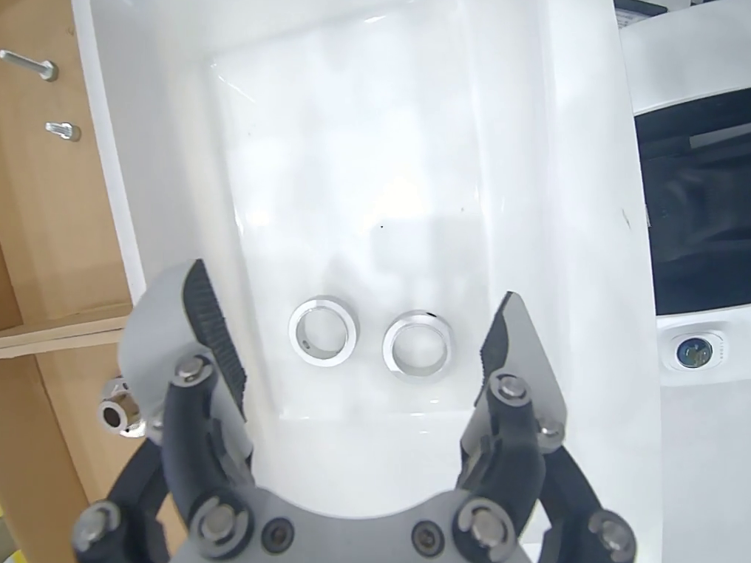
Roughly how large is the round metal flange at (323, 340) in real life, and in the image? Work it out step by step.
Physical size ≈ 5.0 cm
Endpoints: (323, 295), (323, 366)
Size in the image = 366 - 295 = 71 px
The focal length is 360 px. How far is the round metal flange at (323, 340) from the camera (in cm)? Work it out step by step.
Depth = focal length · physical size / size in the image = 360 · 5.0 / 71 = 25.4 cm
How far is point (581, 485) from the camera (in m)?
0.075
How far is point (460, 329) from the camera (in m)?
0.238
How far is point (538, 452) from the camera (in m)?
0.073
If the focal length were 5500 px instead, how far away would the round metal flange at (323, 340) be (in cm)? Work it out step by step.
Depth = focal length · physical size / size in the image = 5500 · 5.0 / 71 = 387.3 cm
